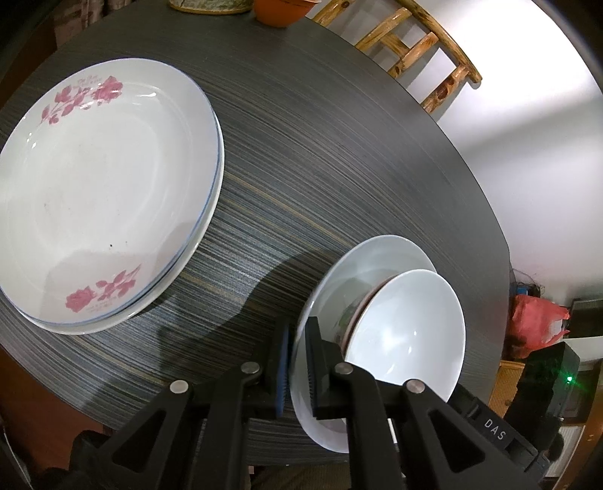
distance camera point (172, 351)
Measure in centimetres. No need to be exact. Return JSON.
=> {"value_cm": 12}
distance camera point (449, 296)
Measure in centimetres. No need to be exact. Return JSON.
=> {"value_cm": 14}
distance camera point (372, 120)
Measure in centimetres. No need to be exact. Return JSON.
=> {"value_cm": 25}
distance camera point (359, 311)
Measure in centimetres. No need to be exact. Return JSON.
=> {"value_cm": 11}
